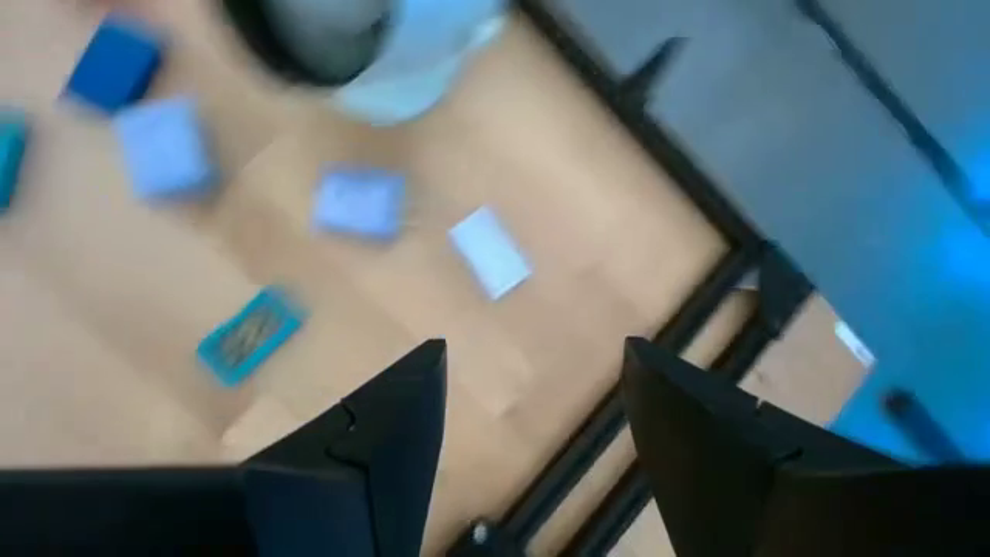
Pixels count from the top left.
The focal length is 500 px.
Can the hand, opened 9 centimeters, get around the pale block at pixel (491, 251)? yes
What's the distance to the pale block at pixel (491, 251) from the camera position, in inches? about 14.7 inches
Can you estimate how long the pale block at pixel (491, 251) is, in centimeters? about 6.3 centimeters
